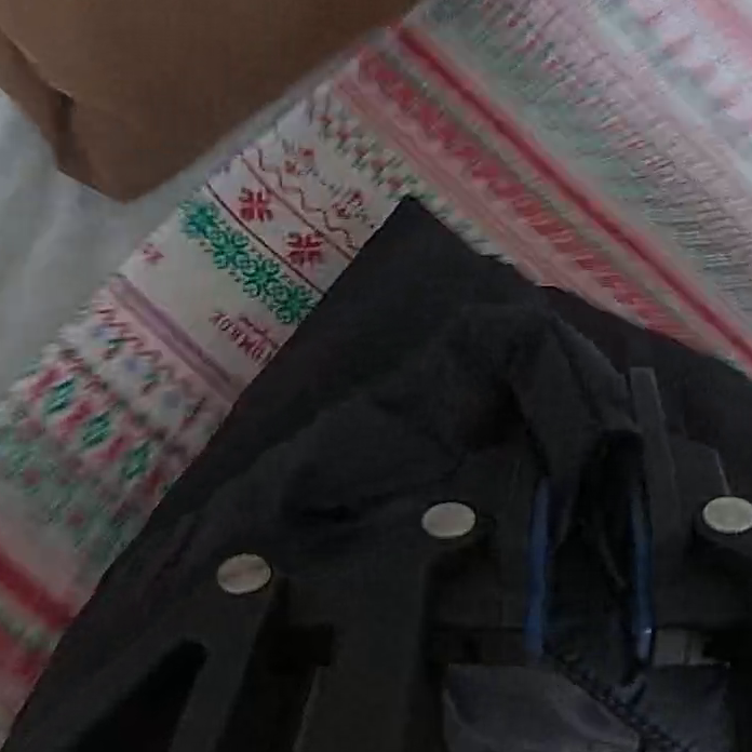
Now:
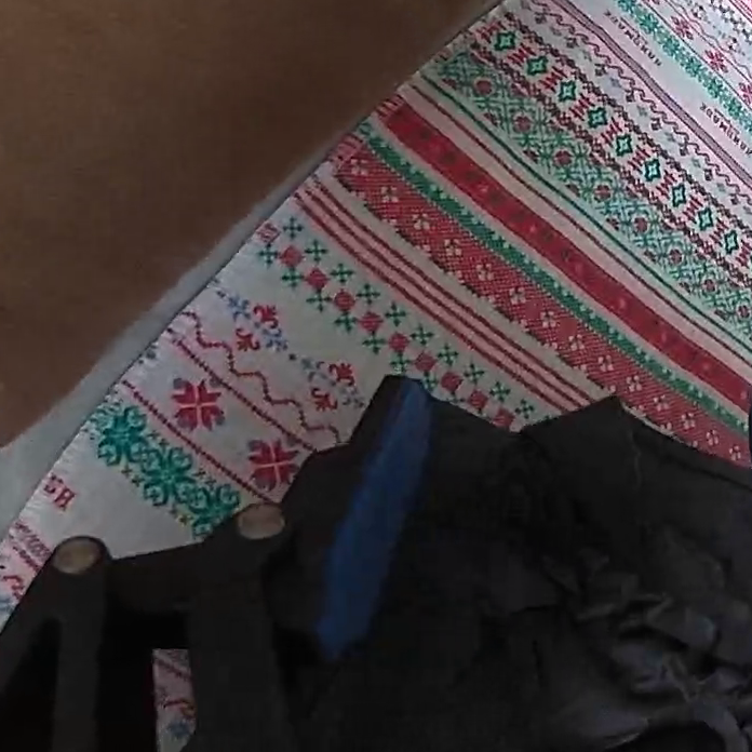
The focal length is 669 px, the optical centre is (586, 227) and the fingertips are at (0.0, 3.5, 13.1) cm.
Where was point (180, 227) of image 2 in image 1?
[251, 82]
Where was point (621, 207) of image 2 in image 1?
[562, 117]
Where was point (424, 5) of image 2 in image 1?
out of view
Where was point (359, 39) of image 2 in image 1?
out of view
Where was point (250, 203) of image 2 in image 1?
[297, 76]
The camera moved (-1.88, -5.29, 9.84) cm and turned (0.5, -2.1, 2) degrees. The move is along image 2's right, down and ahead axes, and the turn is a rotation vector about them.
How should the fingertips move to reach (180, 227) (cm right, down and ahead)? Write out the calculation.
Same point in image 1: (251, 82)
Lens distortion: too large to triangulate
Estimated depth ≈ 13.7 cm
Right of the camera ≈ -9.6 cm
Down from the camera ≈ 0.0 cm
From the fingertips = (right, down, depth) - fingertips = (-9.6, 0.0, 13.7) - (0.0, 3.5, 13.1) = (-9.6, -3.5, 0.6) cm
Would closing now pinch that exact spot? no
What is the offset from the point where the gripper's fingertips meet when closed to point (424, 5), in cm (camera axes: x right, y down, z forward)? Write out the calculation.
Same point in image 1: out of view, so can't triangulate
Estimated depth ≈ 19.5 cm
Right of the camera ≈ -5.0 cm
Down from the camera ≈ -6.9 cm
From the fingertips = (right, down, depth) - fingertips = (-5.0, -6.9, 19.5) - (0.0, 3.5, 13.1) = (-5.0, -10.4, 6.4) cm
Would closing now pinch that exact spot? no
